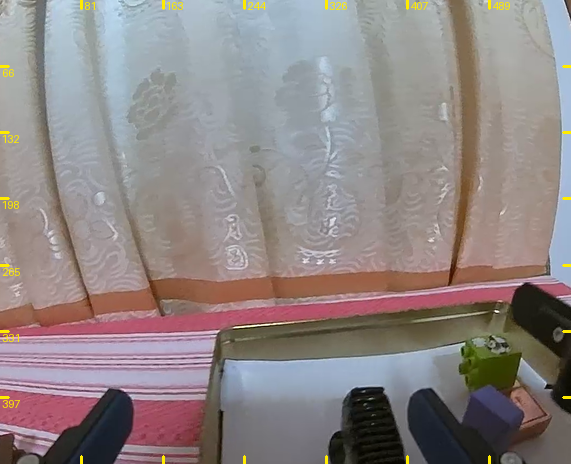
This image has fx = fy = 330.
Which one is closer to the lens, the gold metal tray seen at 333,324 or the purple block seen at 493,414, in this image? The purple block
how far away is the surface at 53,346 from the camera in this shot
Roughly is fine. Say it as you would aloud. Thirty-one centimetres
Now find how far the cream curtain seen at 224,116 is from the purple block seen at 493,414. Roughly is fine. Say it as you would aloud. Thirty-six centimetres
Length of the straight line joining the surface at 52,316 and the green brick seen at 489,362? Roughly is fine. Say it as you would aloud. Fifty centimetres
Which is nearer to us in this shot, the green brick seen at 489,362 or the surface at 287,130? The green brick seen at 489,362
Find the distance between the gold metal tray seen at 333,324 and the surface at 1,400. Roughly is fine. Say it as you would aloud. Thirty-four centimetres
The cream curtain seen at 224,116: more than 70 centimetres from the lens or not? No
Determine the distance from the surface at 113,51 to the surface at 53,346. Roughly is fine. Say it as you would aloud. Thirty-eight centimetres
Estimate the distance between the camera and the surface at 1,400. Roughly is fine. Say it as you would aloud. Twenty centimetres
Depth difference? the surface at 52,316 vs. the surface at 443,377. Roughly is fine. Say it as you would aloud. Twelve centimetres
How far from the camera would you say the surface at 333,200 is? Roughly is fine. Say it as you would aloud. Forty centimetres
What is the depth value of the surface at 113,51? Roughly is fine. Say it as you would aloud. Thirty-four centimetres
